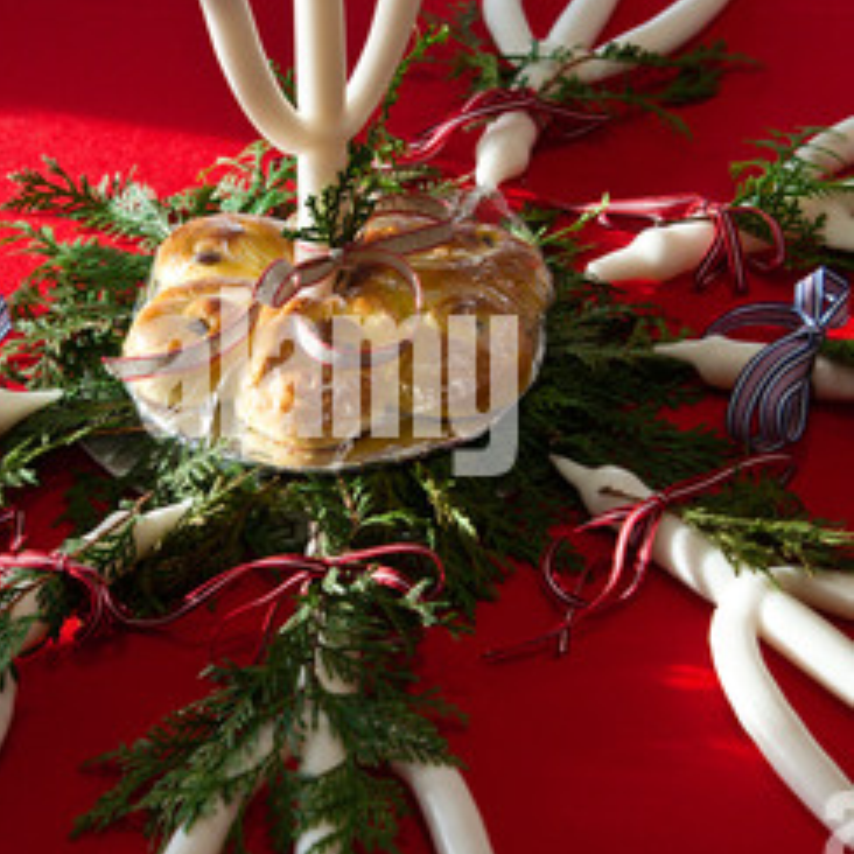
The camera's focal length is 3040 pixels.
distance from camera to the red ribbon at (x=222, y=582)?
1.27 m
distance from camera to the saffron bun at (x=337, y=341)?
1.30 m
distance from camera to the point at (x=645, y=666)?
1.25 m
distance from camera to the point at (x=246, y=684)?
1.22 m
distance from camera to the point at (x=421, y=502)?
1.31 m
